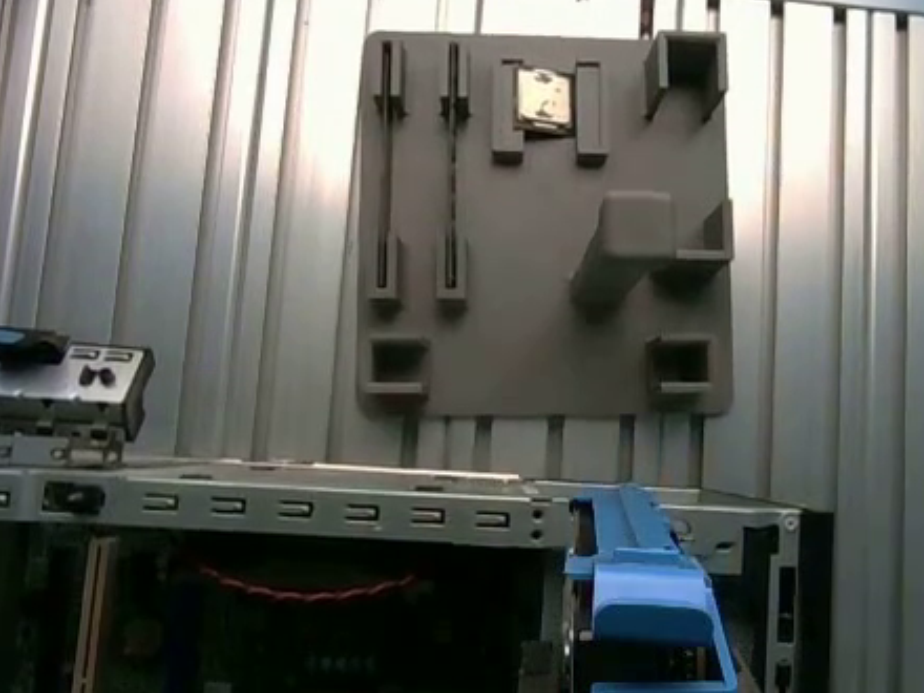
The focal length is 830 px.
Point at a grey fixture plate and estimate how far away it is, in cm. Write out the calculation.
Position in the image: (544, 229)
Edges: (544, 36), (544, 418)
Size in pixels = 418 - 36 = 382 px
Physical size ~ 21.9 cm
Distance from the camera = focal length * physical size / size in pixels = 830 * 21.9 / 382 = 47.6 cm
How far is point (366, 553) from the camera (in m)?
0.289
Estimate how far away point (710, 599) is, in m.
0.121
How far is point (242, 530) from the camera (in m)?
0.275
